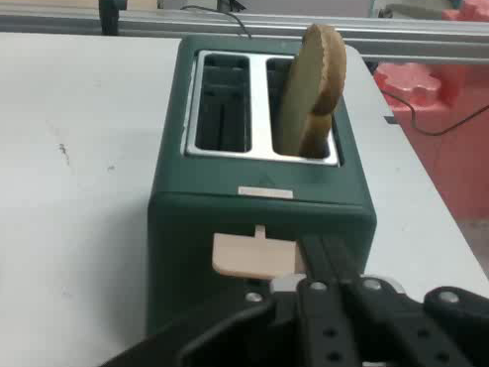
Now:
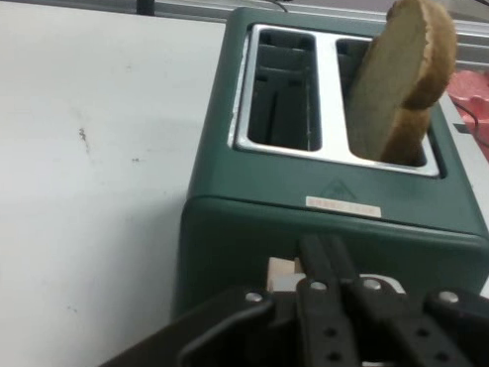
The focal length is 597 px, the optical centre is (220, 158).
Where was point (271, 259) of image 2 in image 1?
[215, 235]
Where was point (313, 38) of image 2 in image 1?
[247, 59]
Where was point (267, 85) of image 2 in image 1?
[214, 99]
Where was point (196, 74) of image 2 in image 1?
[159, 88]
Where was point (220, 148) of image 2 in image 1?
[174, 155]
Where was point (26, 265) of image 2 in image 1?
[24, 263]
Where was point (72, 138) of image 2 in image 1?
[53, 152]
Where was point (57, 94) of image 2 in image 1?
[36, 114]
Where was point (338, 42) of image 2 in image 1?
[267, 61]
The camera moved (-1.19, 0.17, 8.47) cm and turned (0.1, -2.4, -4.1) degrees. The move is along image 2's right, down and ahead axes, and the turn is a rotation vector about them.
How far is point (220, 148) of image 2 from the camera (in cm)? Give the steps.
Same point in image 1: (174, 155)
Lens distortion: small
Without the rotation = (174, 155) rotated by (-0.1, 2.4, 4.1) degrees = (199, 154)
Parallax in x = 199 - 220 = -21 px
Pixels from centre = 199 - 220 = -21 px
Depth = (focal length * move right - pixels from centre * move ahead) / parallax = (597 * (-1.19) - (-21) * 8.47) / (-21) = (-710.43 - (-177.87)) / (-21) = -532.56 / (-21) = 25.4 cm
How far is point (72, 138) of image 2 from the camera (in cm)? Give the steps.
Same point in image 1: (53, 152)
Lens distortion: small
Without the rotation = (53, 152) rotated by (-0.1, 2.4, 4.1) degrees = (80, 142)
Parallax in x = 80 - 72 = 8 px, too small to triangulate
Depth ≈ 54.6 cm
